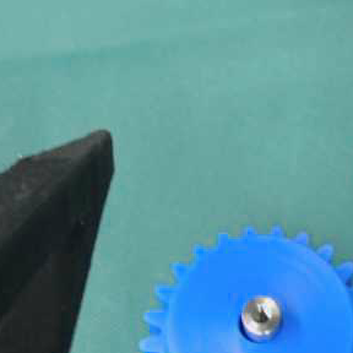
How wide do my fingers need to spread to hold the shaft at (260, 316)? Answer in a sentence. The physical width of the shaft at (260, 316) comes out to 1.2 centimetres.
Could you estimate how far the shaft at (260, 316) is from the camera? Answer in a sentence. The depth of the shaft at (260, 316) is 24.3 centimetres.
